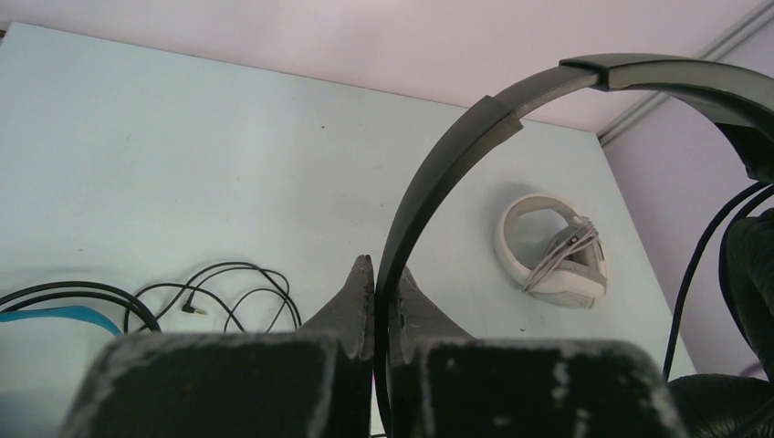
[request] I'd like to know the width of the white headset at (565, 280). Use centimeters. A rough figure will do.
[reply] 20 cm.
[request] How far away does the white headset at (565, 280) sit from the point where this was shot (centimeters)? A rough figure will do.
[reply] 59 cm.
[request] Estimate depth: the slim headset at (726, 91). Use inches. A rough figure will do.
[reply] 4 in.
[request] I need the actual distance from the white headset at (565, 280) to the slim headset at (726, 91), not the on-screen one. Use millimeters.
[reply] 546 mm.
